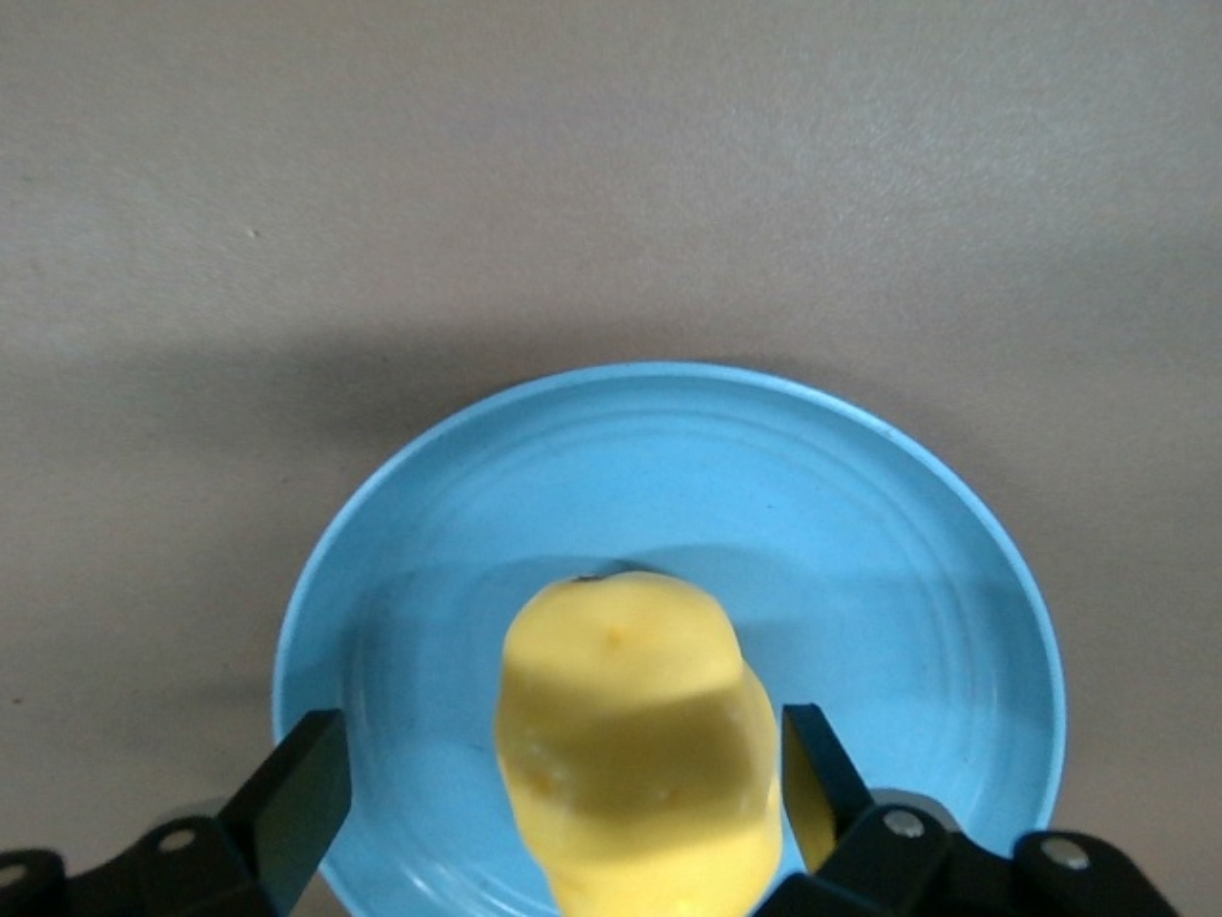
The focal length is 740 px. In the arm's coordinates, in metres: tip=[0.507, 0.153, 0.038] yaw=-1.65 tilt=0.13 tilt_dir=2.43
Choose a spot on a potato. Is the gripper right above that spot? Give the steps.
Potato: at (640, 746)
Where the gripper would land: (566, 730)
Error right in the image ~ 0.017 m
Error up in the image ~ 0.006 m (measured parallel to the ground, though from here the point appears below the landing spot)
Image right, in the arm's axes = (cos(yaw), sin(yaw)) = (cos(-1.65), sin(-1.65)) = (-0.079, -0.997)
Image up, in the arm's axes = (-sin(yaw), cos(yaw)) = (0.997, -0.079)
Move = error right * image right + error up * image up = 0.017 * (-0.079, -0.997) + 0.006 * (0.997, -0.079) = (0.005, -0.017) m
New position = tip + move = (0.507, 0.153) + (0.005, -0.017) = (0.512, 0.136) m
Distance to move = sqrt(0.005**2 + (-0.017)**2) = 0.018 m
Lined up (within 0.02 m)? 0.018 < 0.02, so yes
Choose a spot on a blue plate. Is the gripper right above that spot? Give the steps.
Blue plate: at (917, 554)
Where the gripper would land: (566, 730)
Error right in the image ~ 0.082 m
Error up in the image ~ 0.034 m
Image right, in the arm's axes = (cos(yaw), sin(yaw)) = (cos(-1.65), sin(-1.65)) = (-0.079, -0.997)
Image up, in the arm's axes = (-sin(yaw), cos(yaw)) = (0.997, -0.079)
Move = error right * image right + error up * image up = 0.082 * (-0.079, -0.997) + 0.034 * (0.997, -0.079) = (0.027, -0.084) m
New position = tip + move = (0.507, 0.153) + (0.027, -0.084) = (0.534, 0.069) m
Distance to move = sqrt(0.027**2 + (-0.084)**2) = 0.088 m
Lined up (within 0.02 m)? 0.088 >= 0.02, so no
